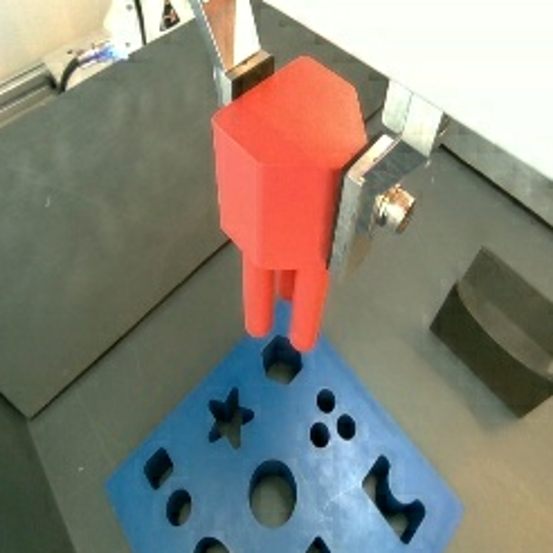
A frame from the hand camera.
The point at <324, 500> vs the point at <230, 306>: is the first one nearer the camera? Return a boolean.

True

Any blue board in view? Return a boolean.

True

